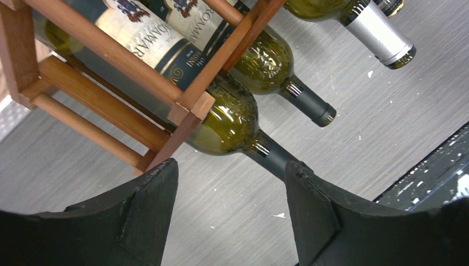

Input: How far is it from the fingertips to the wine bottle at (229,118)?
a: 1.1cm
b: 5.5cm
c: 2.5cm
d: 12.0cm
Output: b: 5.5cm
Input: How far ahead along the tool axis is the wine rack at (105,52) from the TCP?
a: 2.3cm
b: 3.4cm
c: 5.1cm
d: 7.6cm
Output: b: 3.4cm
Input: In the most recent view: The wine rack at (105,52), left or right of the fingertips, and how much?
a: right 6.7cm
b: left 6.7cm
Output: b: left 6.7cm
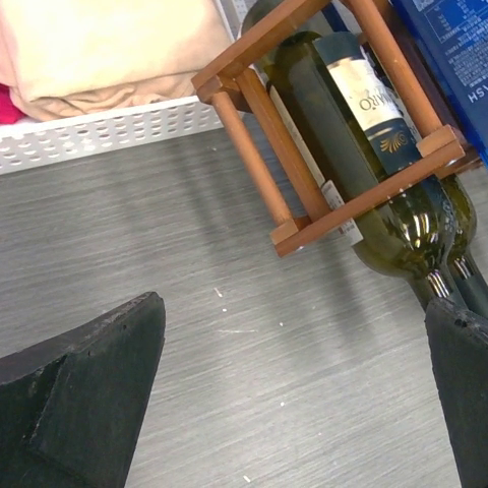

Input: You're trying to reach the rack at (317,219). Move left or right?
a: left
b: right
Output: b: right
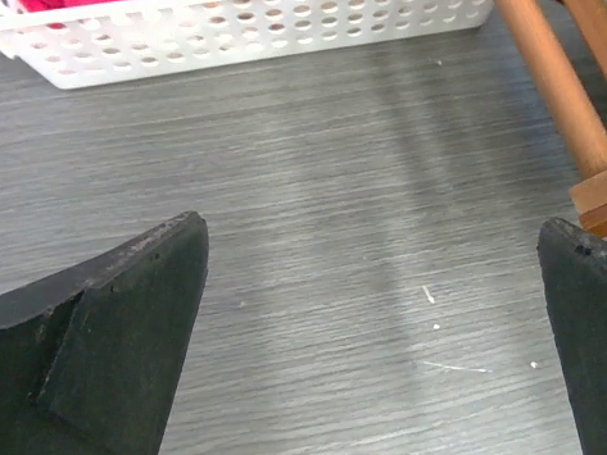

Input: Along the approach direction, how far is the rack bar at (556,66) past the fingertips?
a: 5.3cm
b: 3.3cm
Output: a: 5.3cm
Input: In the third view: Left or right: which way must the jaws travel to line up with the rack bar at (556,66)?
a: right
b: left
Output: a: right
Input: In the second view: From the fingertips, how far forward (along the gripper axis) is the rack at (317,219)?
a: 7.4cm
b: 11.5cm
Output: b: 11.5cm
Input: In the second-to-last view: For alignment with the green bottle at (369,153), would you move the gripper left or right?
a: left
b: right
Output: b: right
